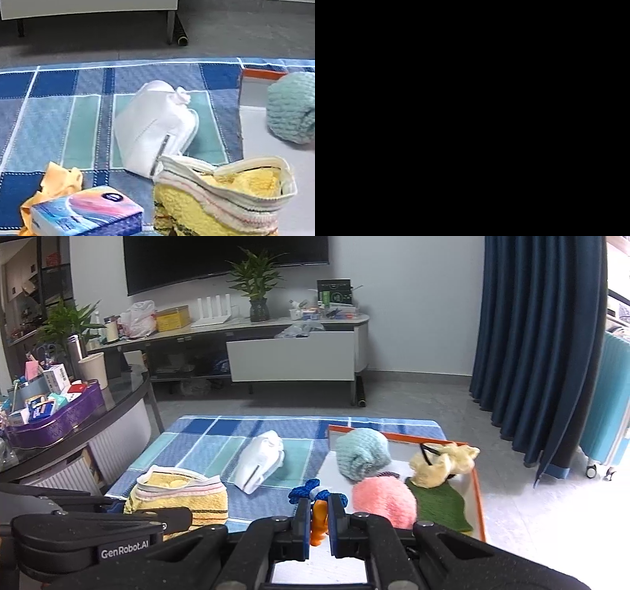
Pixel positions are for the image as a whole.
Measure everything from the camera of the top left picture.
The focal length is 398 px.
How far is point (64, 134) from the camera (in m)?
0.404
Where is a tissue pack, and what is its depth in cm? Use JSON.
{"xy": [86, 219], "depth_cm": 26.4}
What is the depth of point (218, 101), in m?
0.479
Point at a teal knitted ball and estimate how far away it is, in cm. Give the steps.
Location: (302, 108)
Endpoints: (304, 71), (304, 144)
Apparent size = 144 - 71 = 73 px
Real size ≈ 7.6 cm
Depth = focal length · real size / apparent size = 398 · 7.6 / 73 = 41.4 cm
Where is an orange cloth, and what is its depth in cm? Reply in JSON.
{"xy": [49, 190], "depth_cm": 30.5}
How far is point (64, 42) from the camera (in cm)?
140.3
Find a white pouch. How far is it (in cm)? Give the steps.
Location: (155, 137)
Endpoints: (122, 163), (188, 92)
Apparent size = √((188 - 122)² + (163 - 92)²) = 97 px
Real size ≈ 9.3 cm
Depth = focal length · real size / apparent size = 398 · 9.3 / 97 = 38.2 cm
